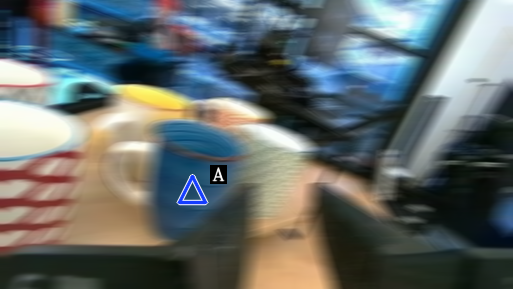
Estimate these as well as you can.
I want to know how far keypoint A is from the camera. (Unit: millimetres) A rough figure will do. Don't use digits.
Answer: Two hundred twenty-five millimetres
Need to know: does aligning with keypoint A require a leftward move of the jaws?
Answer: Yes
